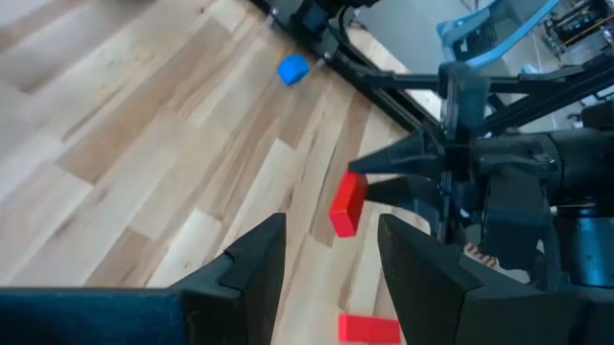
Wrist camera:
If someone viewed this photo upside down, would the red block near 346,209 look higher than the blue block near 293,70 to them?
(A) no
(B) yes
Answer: B
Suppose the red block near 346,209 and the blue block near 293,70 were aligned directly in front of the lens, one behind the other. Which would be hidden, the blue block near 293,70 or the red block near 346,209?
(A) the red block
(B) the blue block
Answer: B
